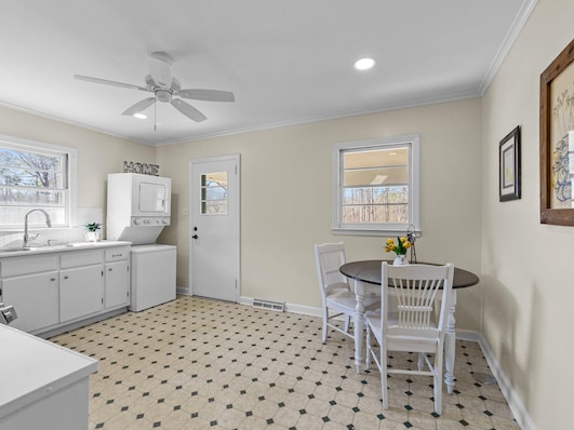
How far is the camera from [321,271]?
9.33 feet

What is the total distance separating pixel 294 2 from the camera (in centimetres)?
174

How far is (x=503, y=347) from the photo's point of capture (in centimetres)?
214

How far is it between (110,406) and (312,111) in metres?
3.32

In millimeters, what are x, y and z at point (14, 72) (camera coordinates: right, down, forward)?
(-2354, -1231, 2602)

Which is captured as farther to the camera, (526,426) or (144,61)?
(144,61)

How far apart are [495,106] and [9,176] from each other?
508cm

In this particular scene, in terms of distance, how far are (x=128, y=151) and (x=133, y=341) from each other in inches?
114

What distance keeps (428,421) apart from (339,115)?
3.07 m

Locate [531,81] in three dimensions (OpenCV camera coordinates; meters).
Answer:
(1.49, -0.81, 1.74)

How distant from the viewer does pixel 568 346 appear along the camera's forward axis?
1.29 m

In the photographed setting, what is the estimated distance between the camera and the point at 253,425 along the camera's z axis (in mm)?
1802

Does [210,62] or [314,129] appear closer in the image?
[210,62]

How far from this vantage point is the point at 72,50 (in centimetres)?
224

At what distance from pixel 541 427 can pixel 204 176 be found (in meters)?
4.35

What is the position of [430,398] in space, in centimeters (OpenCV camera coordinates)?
(102, 130, 203)

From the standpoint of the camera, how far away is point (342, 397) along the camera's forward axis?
2061mm

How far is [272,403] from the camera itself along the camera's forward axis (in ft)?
6.57

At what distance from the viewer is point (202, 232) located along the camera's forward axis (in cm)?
451

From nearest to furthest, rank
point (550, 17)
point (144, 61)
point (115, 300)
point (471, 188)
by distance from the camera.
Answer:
point (550, 17) → point (144, 61) → point (471, 188) → point (115, 300)

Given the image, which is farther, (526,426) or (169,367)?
(169,367)

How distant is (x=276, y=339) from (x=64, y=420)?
2.41 metres

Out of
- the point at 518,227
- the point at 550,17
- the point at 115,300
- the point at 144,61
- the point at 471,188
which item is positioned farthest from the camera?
the point at 115,300
